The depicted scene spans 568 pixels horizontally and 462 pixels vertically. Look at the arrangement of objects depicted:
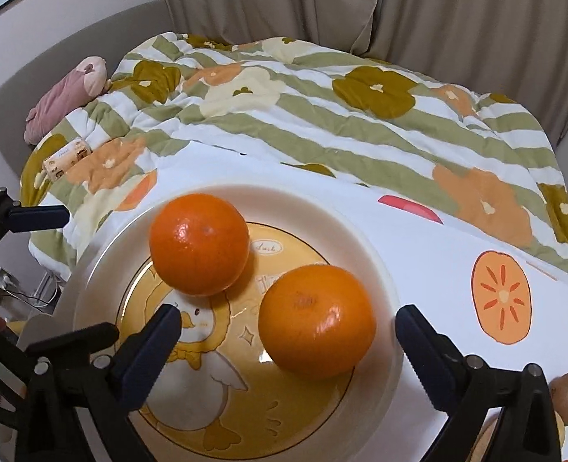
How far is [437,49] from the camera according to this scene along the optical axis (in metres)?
0.71

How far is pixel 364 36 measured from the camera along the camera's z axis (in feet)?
2.35

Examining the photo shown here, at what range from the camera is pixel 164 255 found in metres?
0.13

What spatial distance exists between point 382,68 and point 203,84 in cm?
58.5

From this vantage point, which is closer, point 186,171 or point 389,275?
point 389,275

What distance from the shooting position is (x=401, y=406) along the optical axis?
11.4 centimetres

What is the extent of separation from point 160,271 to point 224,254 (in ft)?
0.13

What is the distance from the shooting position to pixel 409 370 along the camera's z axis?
12.6cm

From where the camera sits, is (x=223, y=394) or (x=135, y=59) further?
(x=135, y=59)

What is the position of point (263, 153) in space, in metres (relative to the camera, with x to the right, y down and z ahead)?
(-0.045, -0.168, 0.532)

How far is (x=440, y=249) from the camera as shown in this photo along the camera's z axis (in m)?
0.17

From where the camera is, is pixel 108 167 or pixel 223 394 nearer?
pixel 223 394

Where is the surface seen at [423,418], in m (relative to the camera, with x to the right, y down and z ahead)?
(0.087, 0.117, 0.107)

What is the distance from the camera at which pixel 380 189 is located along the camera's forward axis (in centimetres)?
45.3

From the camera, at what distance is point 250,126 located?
578mm

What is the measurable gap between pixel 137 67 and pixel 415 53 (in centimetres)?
114.3

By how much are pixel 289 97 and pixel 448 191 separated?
1.495 ft

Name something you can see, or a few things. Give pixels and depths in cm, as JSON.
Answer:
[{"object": "white fruit-print cloth", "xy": [472, 250], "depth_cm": 17.2}, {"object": "duck-print plate", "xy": [220, 415], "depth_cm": 11.3}, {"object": "striped floral quilt", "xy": [327, 118], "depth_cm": 57.8}]
